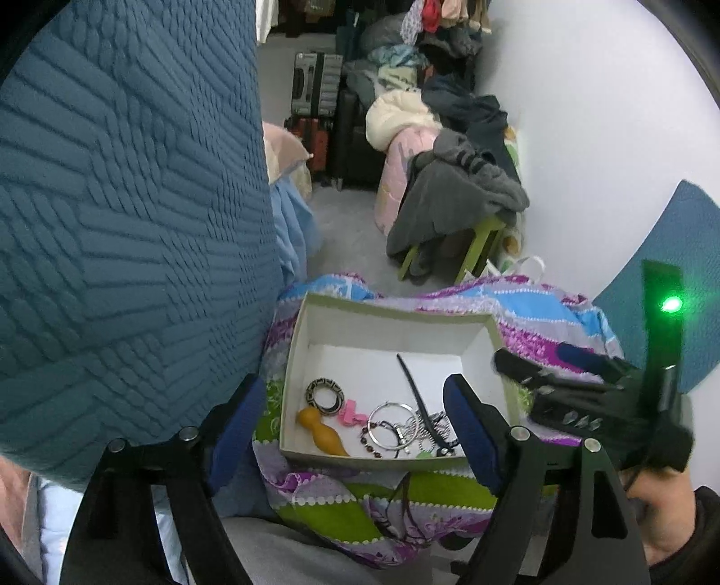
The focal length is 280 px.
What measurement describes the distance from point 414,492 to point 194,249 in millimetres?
336

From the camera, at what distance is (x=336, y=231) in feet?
4.351

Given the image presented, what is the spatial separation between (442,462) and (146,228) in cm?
29.7

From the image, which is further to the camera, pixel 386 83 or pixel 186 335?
pixel 386 83

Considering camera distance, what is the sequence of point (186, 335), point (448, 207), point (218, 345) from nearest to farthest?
point (186, 335) → point (218, 345) → point (448, 207)

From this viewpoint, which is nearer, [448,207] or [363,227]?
[448,207]

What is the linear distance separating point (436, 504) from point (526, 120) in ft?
4.195

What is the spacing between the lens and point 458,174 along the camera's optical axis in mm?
751

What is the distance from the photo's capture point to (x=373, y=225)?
1.399 meters

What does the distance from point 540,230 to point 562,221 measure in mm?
121

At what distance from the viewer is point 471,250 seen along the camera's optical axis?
2.751 feet

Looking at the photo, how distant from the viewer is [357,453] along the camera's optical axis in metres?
0.298

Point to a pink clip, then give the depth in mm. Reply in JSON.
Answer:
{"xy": [352, 413], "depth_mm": 327}

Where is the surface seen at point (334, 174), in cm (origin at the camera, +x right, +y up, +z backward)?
(-11.5, 77.0, -155.2)

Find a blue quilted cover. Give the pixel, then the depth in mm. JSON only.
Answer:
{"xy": [126, 224], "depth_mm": 93}

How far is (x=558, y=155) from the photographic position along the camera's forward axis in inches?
26.20

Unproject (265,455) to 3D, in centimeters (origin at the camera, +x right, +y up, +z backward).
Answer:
(-7.7, -13.3, -20.7)

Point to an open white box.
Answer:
(300, 341)

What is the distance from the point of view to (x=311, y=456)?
204mm

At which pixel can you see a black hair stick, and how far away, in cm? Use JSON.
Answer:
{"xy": [416, 396], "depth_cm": 35.0}

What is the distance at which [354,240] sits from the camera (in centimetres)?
129.7

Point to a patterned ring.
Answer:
(324, 395)
